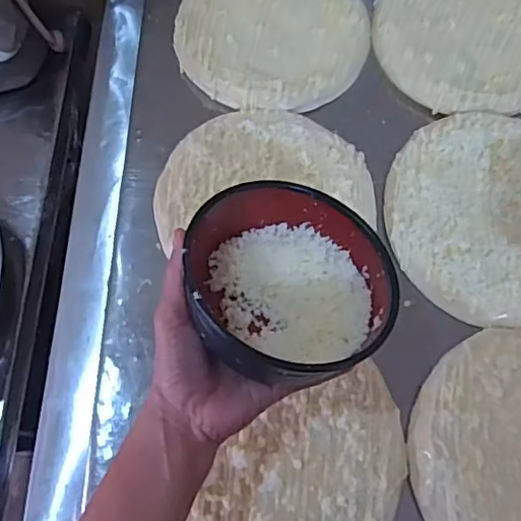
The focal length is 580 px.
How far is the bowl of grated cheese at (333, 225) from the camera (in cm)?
40.4
